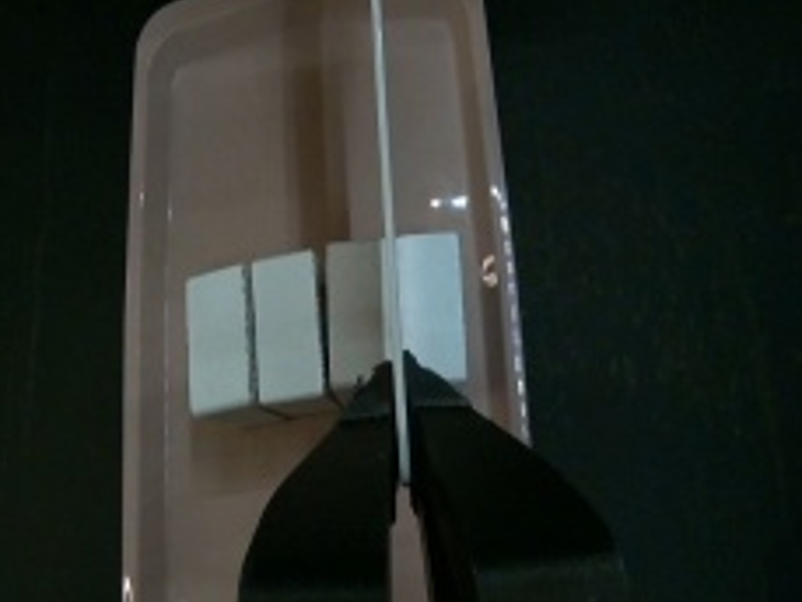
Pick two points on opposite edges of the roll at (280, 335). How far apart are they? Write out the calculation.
Physical size ~ 2.1 cm
Endpoints: (257, 338), (320, 332)
Size in pixels = sqrt((320 - 257)**2 + (338 - 332)**2) = 63 px
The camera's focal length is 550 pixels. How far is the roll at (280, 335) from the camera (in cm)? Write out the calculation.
Depth = focal length * physical size / size in pixels = 550 * 2.1 / 63 = 18.3 cm
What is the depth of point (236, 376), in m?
0.177
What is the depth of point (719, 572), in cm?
19.1
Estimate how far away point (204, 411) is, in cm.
17.8
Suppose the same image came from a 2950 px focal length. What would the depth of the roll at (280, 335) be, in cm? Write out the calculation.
Depth = focal length * physical size / size in pixels = 2950 * 2.1 / 63 = 98.3 cm
